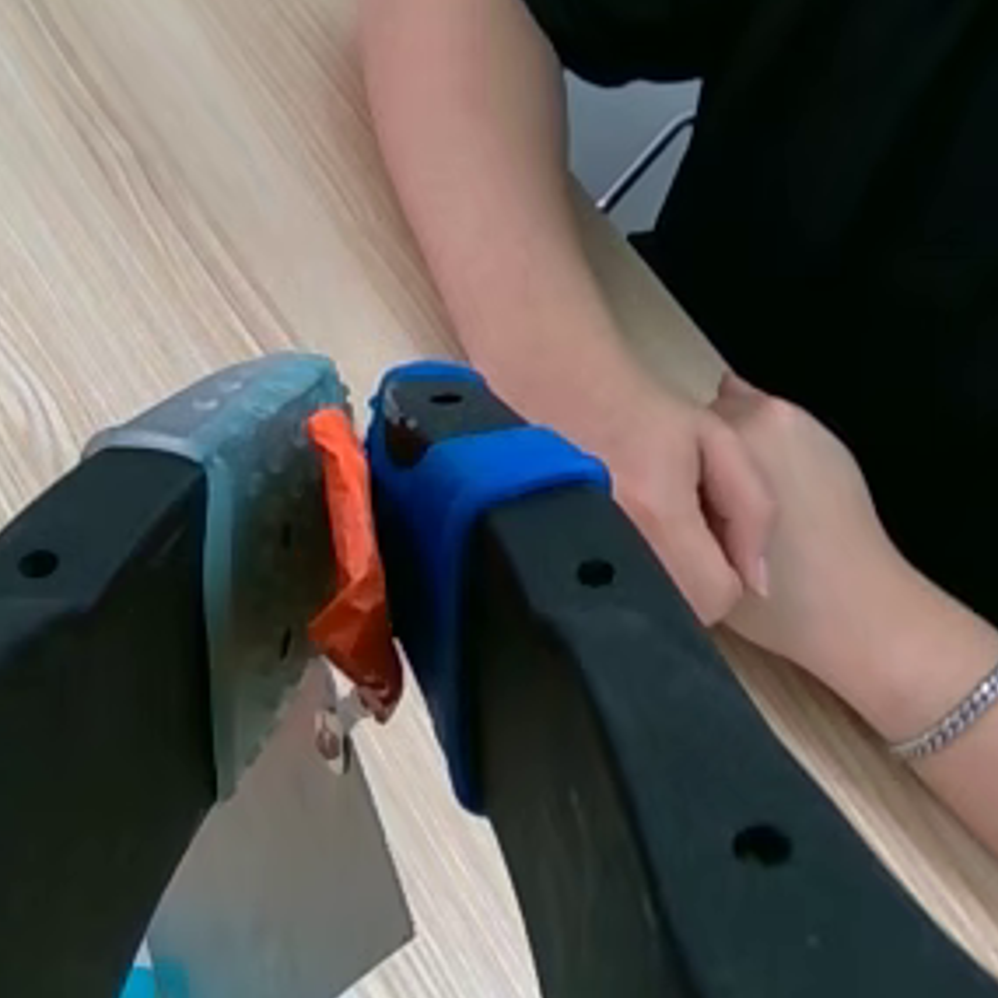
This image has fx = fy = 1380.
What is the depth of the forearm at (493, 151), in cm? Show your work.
Real size ≈ 7.8 cm
Edges: (396, 184), (566, 128)
Size in pixels = √((566 − 396)² + (184 − 128)²) = 179 px
Depth = focal length × real size ÷ size in pixels = 1380 × 7.8 ÷ 179 = 60.1 cm
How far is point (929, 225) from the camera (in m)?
0.581
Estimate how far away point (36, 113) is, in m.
0.572
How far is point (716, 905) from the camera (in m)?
0.063
